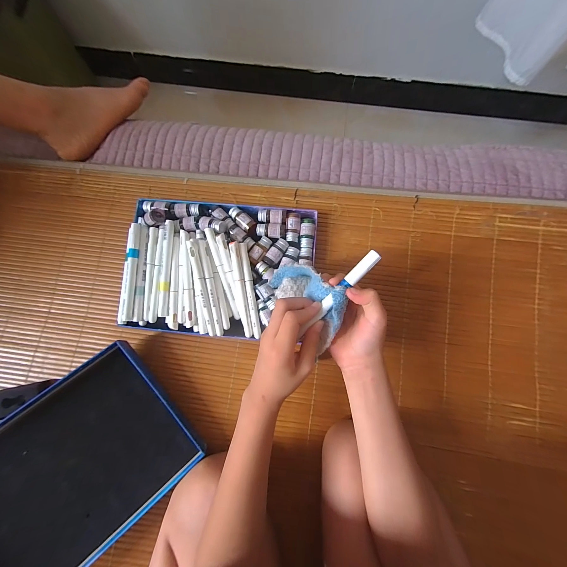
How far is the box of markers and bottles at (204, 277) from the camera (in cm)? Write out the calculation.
Edge pixels: (123, 265), (313, 265)
Actual span ≈ 27.5 cm
Span in the image = 313 − 123 = 190 px
Focal length ≈ 240 px
Depth = focal length × actual span ÷ span in the image = 240 × 27.5 ÷ 190 = 34.7 cm
